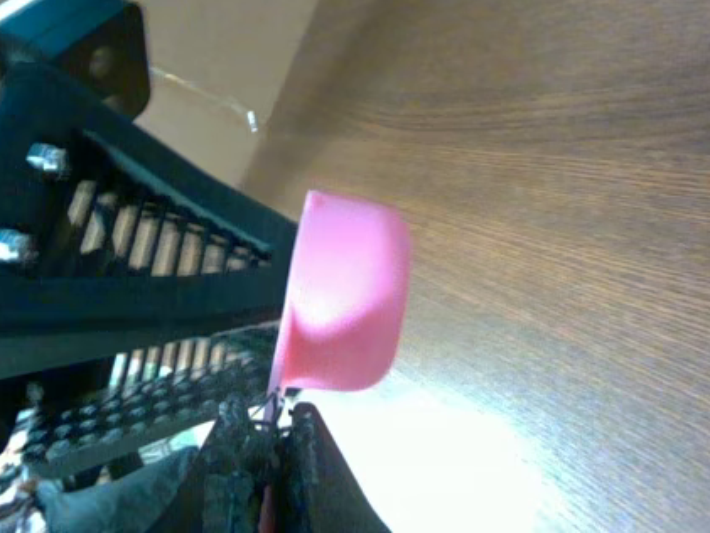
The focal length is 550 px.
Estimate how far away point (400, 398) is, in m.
0.352
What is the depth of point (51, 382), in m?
0.143
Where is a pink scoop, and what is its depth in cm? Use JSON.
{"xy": [346, 290], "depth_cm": 10.5}
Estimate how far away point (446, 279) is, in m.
0.356
